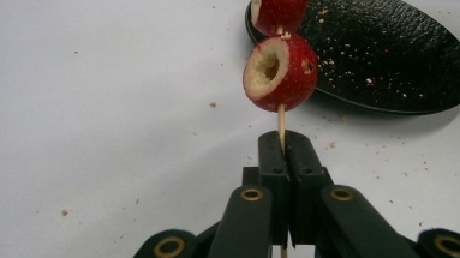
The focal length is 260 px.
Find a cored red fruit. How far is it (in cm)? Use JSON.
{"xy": [280, 76], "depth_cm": 8.4}
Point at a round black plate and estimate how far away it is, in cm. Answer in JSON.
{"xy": [396, 66], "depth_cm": 23.5}
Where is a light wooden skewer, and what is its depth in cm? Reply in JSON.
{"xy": [281, 133], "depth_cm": 10.1}
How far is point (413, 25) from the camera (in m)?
0.274
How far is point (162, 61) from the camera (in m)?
0.213
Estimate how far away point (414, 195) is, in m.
0.165
